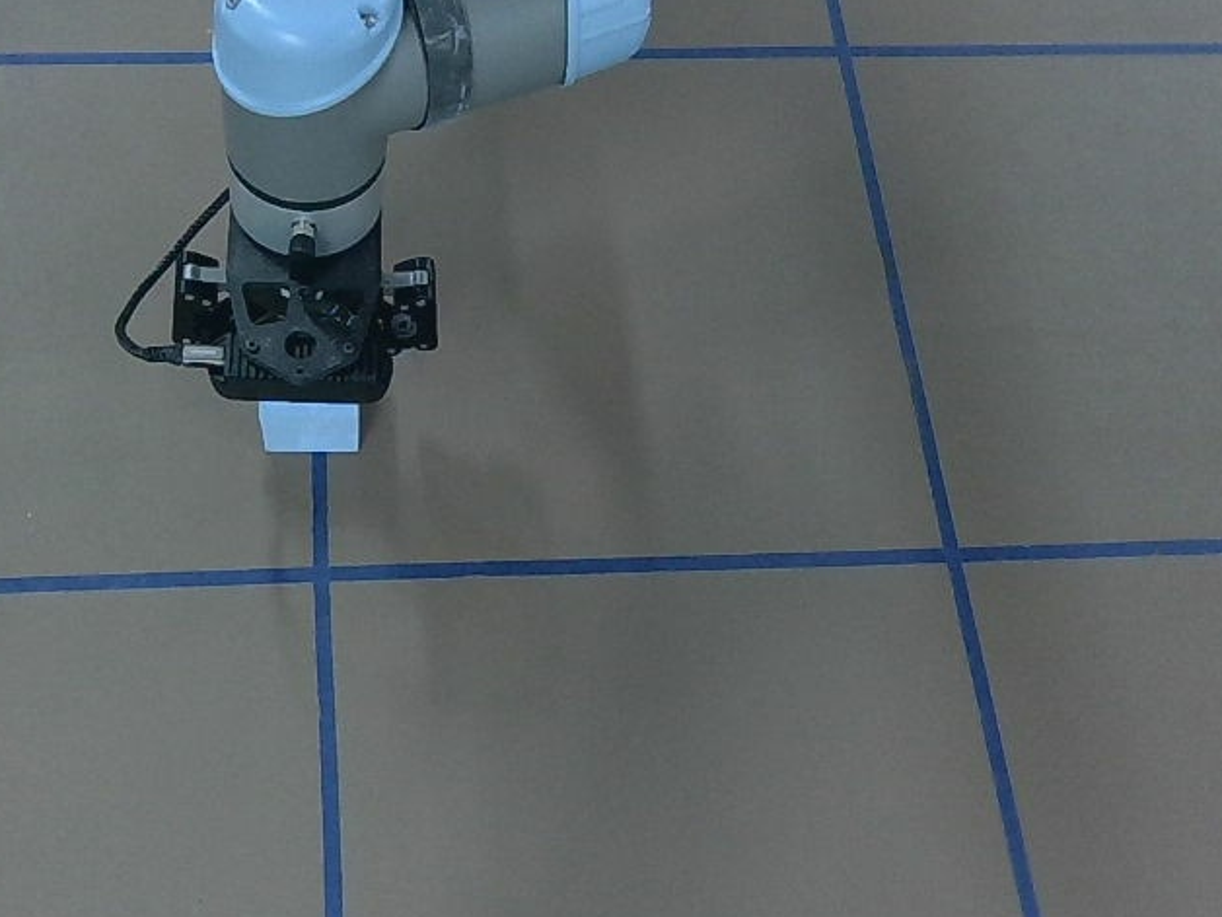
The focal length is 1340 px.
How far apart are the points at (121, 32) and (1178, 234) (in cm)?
78.6
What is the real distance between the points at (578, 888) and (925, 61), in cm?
66.5
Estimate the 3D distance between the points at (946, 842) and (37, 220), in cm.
70.2
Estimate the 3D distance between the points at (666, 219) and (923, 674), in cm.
35.2
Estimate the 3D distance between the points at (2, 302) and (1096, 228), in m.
0.773
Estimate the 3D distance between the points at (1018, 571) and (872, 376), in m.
0.156
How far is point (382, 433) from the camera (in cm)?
87.7
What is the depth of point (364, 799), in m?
0.779
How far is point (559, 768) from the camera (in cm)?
78.9
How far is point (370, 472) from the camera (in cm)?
86.2
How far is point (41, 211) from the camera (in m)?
0.931
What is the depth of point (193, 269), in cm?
72.6
